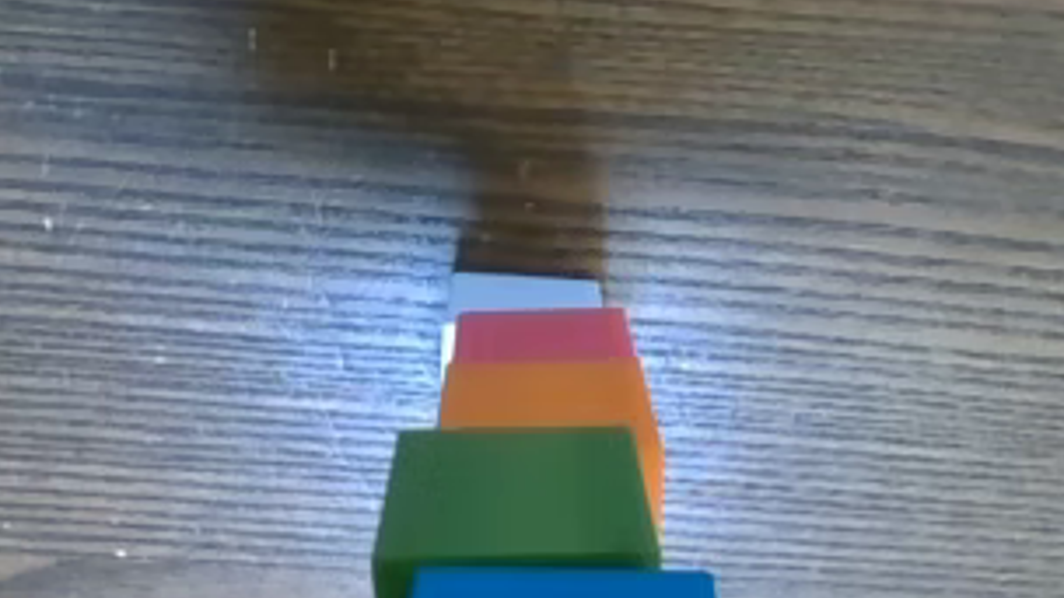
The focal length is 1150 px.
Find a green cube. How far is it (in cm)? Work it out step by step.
Location: (509, 498)
Edges: (380, 538), (642, 473)
Size in the image = √((642 − 380)² + (538 − 473)²) = 270 px
Actual size ≈ 2.5 cm
Depth = focal length × actual size ÷ size in the image = 1150 × 2.5 ÷ 270 = 10.6 cm
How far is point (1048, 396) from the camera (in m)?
0.21
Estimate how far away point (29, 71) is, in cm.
18.5
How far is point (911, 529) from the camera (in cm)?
22.0
